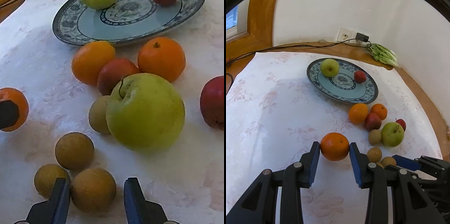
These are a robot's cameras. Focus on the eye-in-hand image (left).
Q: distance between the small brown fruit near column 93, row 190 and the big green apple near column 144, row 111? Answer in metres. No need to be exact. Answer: 0.05 metres
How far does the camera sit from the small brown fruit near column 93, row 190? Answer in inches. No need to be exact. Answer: 4 inches
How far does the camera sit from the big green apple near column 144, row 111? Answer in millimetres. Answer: 109 millimetres
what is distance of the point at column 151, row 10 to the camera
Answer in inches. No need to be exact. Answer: 9 inches
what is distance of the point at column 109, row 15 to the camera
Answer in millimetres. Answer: 246 millimetres
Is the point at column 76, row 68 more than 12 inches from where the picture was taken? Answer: No
